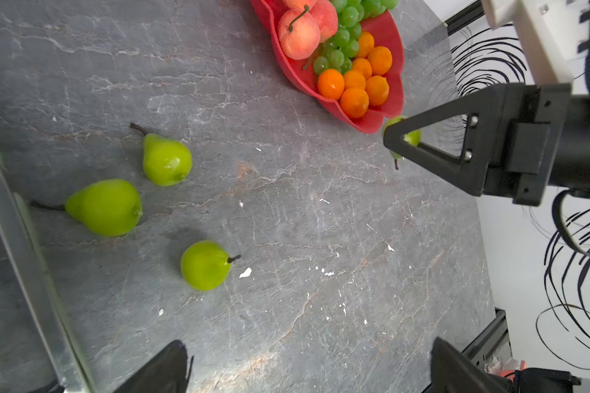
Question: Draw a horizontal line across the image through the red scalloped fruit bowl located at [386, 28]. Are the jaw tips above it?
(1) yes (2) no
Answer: 2

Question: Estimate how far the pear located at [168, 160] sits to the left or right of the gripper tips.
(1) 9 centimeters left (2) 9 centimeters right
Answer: 1

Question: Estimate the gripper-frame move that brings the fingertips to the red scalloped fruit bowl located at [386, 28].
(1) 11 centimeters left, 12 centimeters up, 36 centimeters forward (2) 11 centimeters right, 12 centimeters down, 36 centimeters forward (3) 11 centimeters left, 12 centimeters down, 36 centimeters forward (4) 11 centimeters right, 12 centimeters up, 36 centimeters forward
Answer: 4

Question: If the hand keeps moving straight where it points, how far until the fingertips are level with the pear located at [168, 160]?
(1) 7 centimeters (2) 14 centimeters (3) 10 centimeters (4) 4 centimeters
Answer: 3

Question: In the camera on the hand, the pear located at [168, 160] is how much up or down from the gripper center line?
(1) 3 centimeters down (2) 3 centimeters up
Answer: 2

